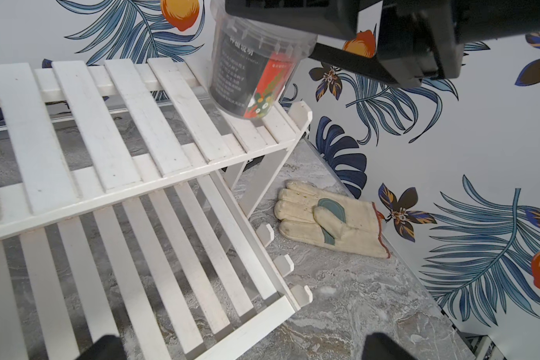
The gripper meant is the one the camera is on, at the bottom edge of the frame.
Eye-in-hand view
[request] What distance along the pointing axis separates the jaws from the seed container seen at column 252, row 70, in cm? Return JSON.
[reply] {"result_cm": 12.9}
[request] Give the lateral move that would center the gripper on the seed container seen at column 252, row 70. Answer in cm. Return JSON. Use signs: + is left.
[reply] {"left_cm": -0.5}
